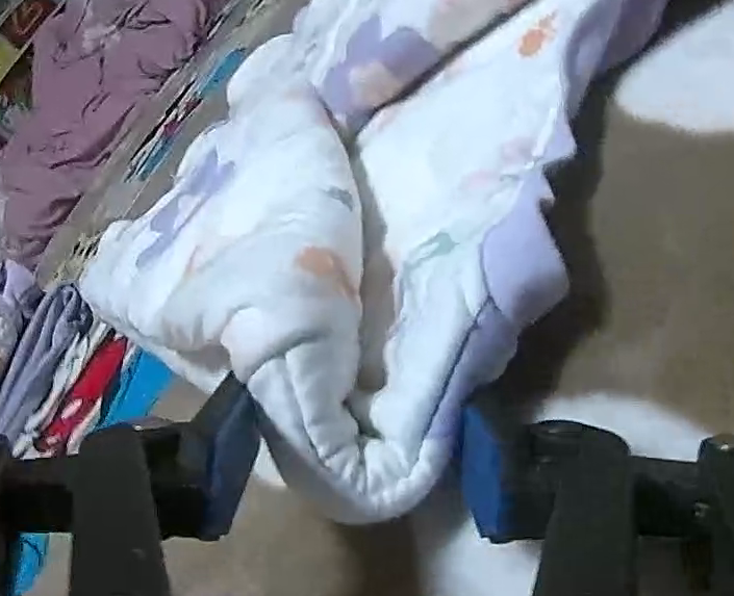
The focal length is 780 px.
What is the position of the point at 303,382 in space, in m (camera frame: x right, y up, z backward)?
(-0.011, -0.015, -0.137)

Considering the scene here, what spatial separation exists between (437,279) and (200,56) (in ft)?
3.846

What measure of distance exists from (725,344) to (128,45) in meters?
1.573

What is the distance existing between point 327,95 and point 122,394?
0.574 feet

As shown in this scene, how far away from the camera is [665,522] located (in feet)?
0.307

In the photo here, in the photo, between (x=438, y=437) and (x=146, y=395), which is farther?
(x=146, y=395)

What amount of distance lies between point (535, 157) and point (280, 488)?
0.104m

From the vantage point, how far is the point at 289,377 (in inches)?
5.43

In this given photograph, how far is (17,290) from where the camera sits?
0.568m

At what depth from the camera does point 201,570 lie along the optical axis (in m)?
0.199

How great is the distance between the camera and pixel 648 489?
9.5cm

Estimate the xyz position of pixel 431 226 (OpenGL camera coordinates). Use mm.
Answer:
(15, 16, -176)

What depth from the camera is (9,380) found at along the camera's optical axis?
0.544m

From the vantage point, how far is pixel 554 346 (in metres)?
0.152

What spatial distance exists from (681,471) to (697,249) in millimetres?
58

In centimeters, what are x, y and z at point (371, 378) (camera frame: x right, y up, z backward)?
(0.1, -1.6, -15.0)

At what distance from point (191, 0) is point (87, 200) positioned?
1.559 feet

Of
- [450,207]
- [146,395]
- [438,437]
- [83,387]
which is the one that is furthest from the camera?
[83,387]

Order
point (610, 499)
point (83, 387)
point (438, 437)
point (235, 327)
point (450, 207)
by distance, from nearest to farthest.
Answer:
point (610, 499), point (438, 437), point (235, 327), point (450, 207), point (83, 387)

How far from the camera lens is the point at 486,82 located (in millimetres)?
197

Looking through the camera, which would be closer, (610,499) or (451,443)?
(610,499)

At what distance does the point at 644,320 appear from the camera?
0.139 meters
